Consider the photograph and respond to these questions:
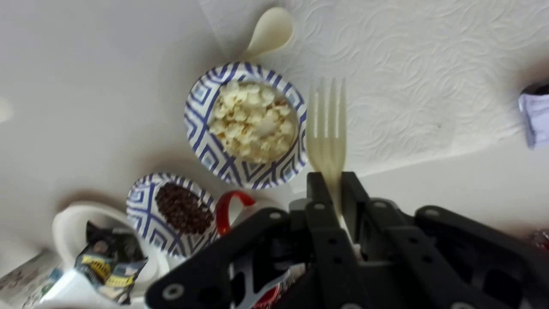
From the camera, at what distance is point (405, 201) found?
37.7cm

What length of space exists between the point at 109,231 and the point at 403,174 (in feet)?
1.44

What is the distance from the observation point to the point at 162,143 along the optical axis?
16.84 inches

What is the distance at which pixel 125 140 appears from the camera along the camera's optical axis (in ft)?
1.45

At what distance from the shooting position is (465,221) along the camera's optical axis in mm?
116

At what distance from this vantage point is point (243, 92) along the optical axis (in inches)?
13.78

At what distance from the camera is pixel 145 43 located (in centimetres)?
36.6

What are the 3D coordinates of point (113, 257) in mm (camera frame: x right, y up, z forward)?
(-256, -158, 493)

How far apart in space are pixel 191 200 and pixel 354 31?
1.003 ft

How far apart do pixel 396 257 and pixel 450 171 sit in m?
0.29

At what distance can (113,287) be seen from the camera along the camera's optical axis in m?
0.51

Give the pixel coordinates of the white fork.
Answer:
(327,148)

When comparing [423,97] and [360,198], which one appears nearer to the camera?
[360,198]

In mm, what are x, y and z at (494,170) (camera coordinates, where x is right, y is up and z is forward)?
(232, -15, 334)

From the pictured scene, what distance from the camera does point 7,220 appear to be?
60.5 centimetres

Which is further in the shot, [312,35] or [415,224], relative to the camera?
[312,35]

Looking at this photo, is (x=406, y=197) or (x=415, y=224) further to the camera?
(x=406, y=197)

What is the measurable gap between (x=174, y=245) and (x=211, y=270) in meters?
0.42
